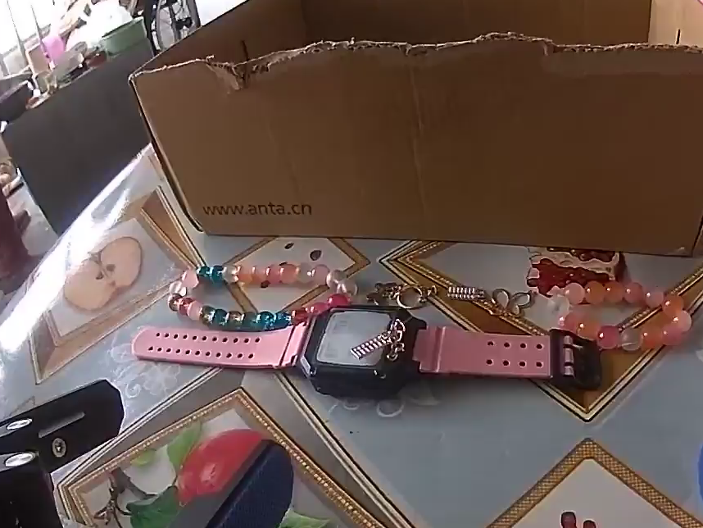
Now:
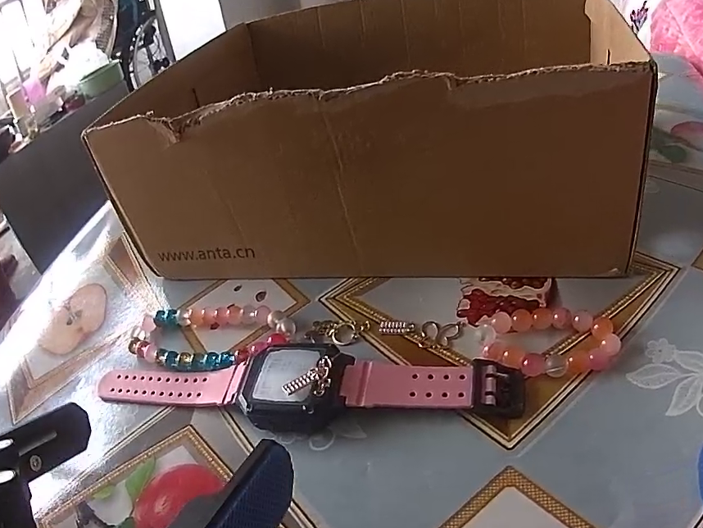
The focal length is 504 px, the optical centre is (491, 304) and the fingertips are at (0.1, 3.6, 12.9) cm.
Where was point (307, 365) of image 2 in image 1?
[377, 328]
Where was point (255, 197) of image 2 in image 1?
[320, 150]
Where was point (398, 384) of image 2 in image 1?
[474, 351]
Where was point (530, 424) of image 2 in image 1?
[606, 397]
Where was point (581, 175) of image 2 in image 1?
[664, 152]
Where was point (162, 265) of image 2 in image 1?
[206, 219]
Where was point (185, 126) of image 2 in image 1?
[251, 72]
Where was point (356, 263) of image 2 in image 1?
[420, 226]
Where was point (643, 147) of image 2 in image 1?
out of view
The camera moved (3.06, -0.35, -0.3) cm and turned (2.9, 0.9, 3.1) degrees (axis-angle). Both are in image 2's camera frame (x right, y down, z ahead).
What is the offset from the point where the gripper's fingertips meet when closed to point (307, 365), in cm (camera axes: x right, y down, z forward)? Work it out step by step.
In image 1: (377, 328)
Lens distortion: too large to triangulate
Estimated depth ≈ 21.1 cm
Right of the camera ≈ -8.1 cm
Down from the camera ≈ 2.7 cm
From the fingertips = (right, down, depth) - fingertips = (-8.1, 2.7, 21.1) - (0.1, 3.6, 12.9) = (-8.2, -0.9, 8.2) cm
Is that point where the fingertips would close? no
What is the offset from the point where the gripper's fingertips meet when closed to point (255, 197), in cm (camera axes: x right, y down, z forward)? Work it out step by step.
In image 1: (320, 150)
Lens distortion: too large to triangulate
Estimated depth ≈ 23.6 cm
Right of the camera ≈ -12.2 cm
Down from the camera ≈ -5.5 cm
From the fingertips = (right, down, depth) - fingertips = (-12.2, -5.5, 23.6) - (0.1, 3.6, 12.9) = (-12.3, -9.1, 10.7) cm
Is that point where the fingertips would close? no
